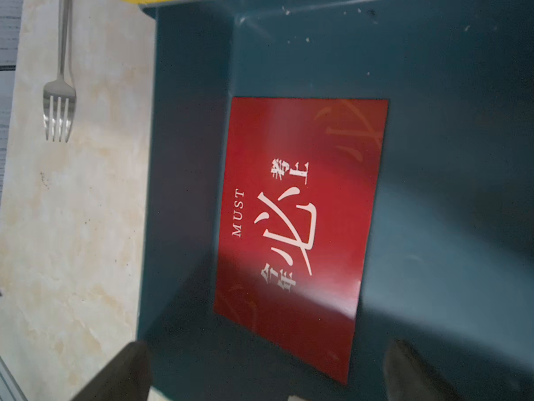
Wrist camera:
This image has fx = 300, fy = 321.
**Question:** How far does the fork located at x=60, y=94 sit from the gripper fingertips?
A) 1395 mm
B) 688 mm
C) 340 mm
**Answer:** C

